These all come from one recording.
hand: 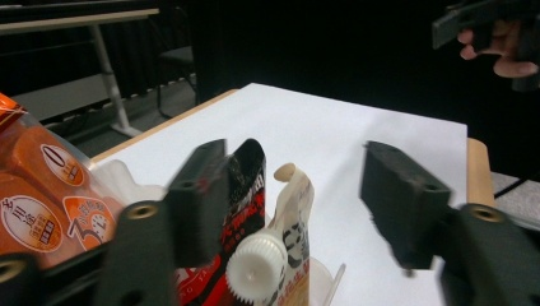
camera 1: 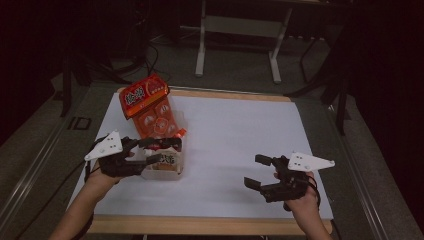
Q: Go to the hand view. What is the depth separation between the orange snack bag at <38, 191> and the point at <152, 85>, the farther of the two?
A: 2.246 metres.
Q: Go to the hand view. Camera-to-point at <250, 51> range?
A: 1.474 metres.
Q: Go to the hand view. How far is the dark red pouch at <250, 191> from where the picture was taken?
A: 0.171 metres.
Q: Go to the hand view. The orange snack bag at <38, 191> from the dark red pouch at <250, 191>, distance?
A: 0.127 metres.
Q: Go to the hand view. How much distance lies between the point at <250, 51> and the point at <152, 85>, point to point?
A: 1.319 metres.
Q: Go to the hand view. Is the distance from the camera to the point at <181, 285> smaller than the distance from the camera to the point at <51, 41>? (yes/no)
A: Yes.
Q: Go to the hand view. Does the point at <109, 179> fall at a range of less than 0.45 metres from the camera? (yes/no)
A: Yes.
